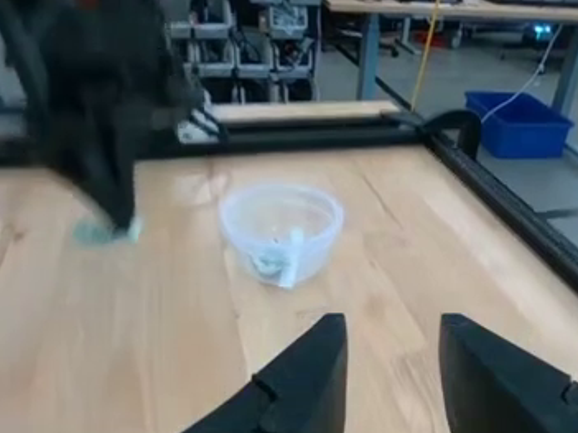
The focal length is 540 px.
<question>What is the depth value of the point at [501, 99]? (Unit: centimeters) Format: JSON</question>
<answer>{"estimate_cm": 307.0}</answer>
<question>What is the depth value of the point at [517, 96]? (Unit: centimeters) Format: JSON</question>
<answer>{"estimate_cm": 299.2}</answer>
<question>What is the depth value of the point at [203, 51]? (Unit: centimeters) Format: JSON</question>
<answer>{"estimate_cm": 239.4}</answer>
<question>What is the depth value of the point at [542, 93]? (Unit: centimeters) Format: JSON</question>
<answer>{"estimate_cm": 359.9}</answer>
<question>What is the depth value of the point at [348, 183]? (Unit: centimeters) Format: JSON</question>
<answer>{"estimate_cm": 62.8}</answer>
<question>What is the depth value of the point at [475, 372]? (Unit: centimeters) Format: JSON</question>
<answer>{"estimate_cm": 8.0}</answer>
